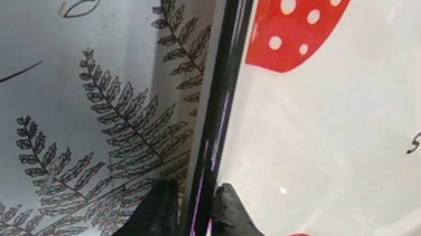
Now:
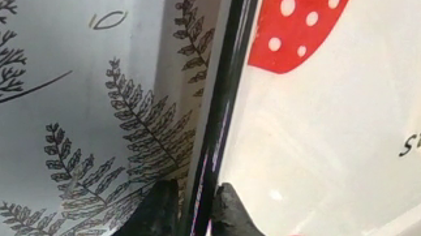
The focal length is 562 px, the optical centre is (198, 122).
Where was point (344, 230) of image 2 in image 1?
[352, 227]
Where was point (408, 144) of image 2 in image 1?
[416, 141]
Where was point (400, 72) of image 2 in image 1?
[400, 65]
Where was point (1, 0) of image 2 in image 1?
out of view
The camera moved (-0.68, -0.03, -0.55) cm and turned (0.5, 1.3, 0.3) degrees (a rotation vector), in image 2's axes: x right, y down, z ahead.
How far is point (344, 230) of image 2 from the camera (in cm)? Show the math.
In image 1: (352, 227)
Lens distortion: small
Corrected for the turn = (352, 227) rotated by (-0.5, -1.3, -0.3) degrees = (339, 231)
Disparity in x = 339 - 344 = -5 px, too small to triangulate
Estimated depth ≈ 25.0 cm
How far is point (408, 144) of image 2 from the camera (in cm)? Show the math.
In image 1: (416, 141)
Lens distortion: small
Corrected for the turn = (416, 141) rotated by (-0.5, -1.3, -0.3) degrees = (402, 145)
Disparity in x = 402 - 408 = -6 px, too small to triangulate
Estimated depth ≈ 23.2 cm
